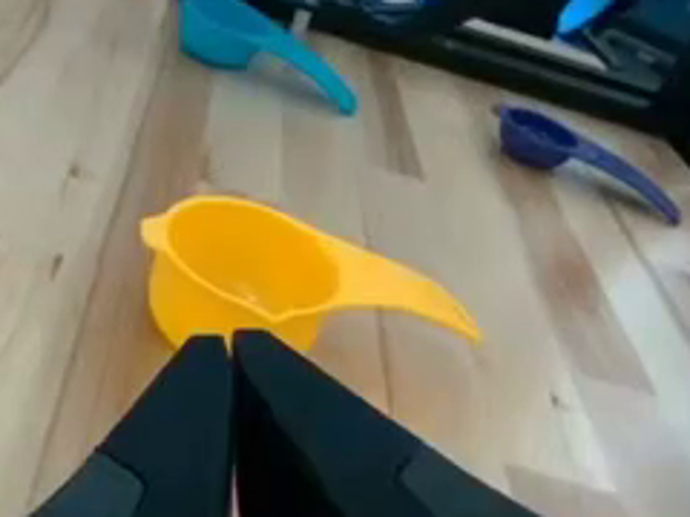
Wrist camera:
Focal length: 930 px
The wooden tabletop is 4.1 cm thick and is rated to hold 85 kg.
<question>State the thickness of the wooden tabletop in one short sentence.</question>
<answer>The wooden tabletop is 4.1 cm thick.</answer>
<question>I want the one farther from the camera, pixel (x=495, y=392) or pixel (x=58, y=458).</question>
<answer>pixel (x=495, y=392)</answer>
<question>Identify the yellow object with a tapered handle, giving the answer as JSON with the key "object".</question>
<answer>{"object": "measuring cup"}</answer>
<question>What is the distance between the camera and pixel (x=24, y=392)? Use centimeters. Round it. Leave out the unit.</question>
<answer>29</answer>
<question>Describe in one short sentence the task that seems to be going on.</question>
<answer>The gripper seems to be reaching for the yellow measuring cup on the table.</answer>
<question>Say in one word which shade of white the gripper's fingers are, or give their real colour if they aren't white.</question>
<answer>Black</answer>
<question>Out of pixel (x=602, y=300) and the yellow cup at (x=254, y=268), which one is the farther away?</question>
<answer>pixel (x=602, y=300)</answer>
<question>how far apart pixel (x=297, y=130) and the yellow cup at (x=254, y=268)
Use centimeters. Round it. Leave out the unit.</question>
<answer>21</answer>
